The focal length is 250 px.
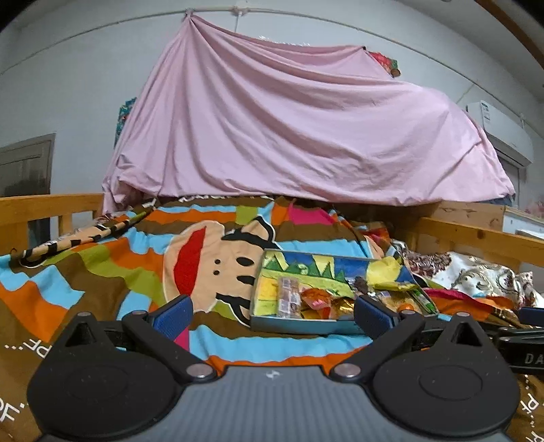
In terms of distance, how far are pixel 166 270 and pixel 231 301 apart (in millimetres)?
153

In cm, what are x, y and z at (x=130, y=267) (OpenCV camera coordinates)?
(-28.6, 6.3, 44.4)

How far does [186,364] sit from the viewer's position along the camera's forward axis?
6.1 centimetres

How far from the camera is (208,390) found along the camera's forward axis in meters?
0.05

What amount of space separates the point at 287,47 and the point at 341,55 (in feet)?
0.97

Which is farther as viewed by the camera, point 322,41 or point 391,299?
point 322,41

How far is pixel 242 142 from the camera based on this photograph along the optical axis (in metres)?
0.85

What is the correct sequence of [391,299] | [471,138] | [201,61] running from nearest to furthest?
[391,299] → [471,138] → [201,61]

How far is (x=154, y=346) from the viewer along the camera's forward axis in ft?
0.23

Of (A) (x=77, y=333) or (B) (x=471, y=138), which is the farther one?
(B) (x=471, y=138)

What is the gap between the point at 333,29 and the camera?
1026 millimetres

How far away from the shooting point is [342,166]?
2.539 feet

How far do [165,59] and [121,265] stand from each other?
38.19 inches

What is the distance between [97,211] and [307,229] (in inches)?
27.17

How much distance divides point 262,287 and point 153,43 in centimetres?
134.4

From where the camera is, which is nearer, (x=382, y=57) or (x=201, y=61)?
(x=201, y=61)

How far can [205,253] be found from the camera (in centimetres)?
56.0

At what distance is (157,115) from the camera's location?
863mm

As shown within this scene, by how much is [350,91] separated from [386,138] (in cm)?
21.9

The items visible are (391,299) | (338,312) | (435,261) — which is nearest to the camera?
(338,312)

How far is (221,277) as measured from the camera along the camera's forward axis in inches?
20.49

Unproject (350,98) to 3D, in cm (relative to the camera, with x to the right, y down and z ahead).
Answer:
(27.4, -49.1, 76.9)

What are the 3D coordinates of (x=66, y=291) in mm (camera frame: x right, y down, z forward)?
(-305, 81, 271)
